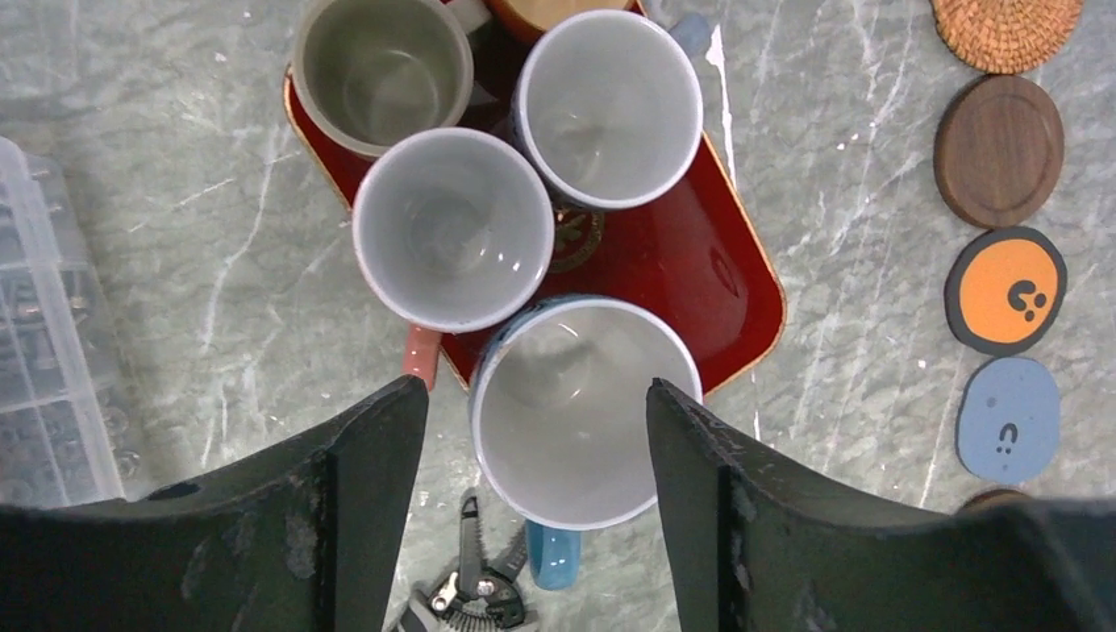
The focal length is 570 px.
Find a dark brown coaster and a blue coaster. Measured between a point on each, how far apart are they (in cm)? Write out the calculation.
Dark brown coaster: pixel (1002, 138), depth ≈ 33.7 cm
Blue coaster: pixel (1010, 415), depth ≈ 36.8 cm
Offset across the image ≈ 17.4 cm
Depth offset = 36.8 - 33.7 = 3.1 cm
Straight-line distance = √(offset across the image² + depth offset²) = √(17.4² + 3.1²) = 17.7 cm
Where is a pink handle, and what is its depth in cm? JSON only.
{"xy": [424, 339], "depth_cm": 21.2}
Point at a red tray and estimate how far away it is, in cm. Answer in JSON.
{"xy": [667, 256], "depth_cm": 30.5}
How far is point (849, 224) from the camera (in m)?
0.329
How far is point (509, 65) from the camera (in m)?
0.249
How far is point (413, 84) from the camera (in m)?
0.258
